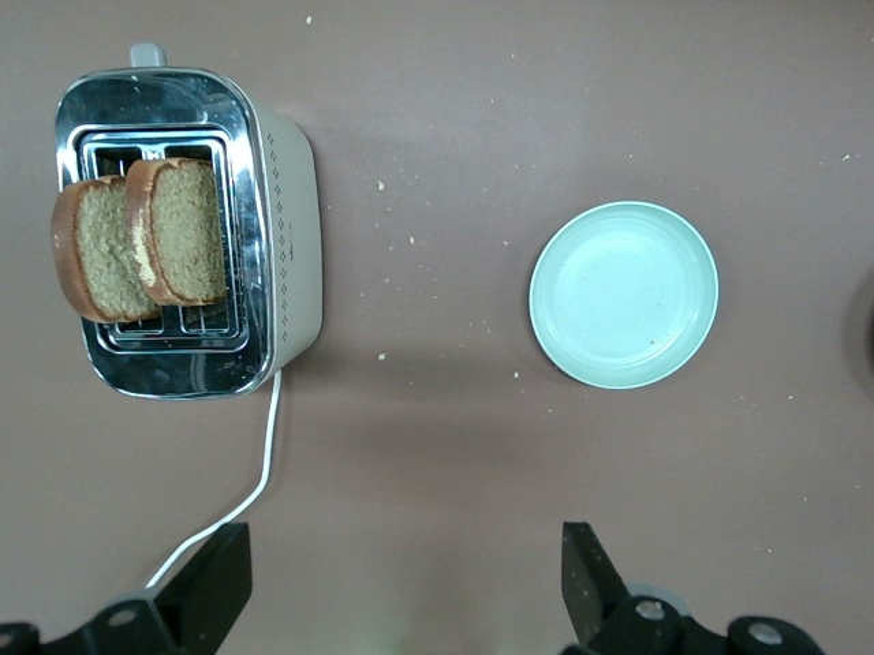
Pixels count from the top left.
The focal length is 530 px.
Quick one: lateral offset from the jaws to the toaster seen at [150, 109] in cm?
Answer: left by 19.7 cm
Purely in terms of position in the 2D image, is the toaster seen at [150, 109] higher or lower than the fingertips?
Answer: higher
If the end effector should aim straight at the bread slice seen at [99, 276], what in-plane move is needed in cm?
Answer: left by 22.8 cm, then up by 8.4 cm
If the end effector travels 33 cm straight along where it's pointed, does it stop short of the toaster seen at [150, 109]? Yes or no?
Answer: no
